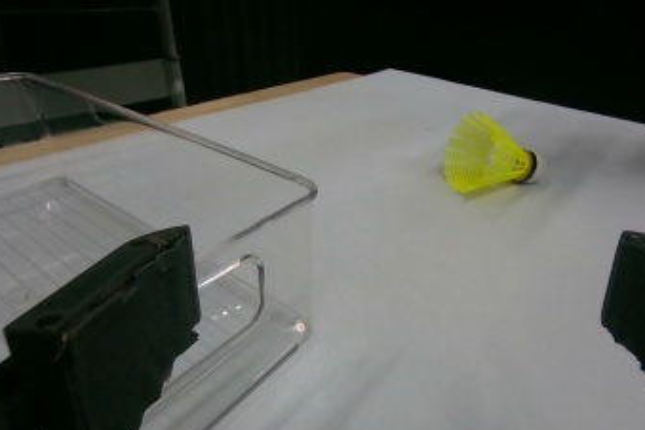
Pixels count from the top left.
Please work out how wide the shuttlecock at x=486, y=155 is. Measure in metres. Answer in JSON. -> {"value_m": 0.060}
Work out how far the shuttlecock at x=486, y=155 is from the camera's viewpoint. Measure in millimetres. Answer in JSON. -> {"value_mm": 324}
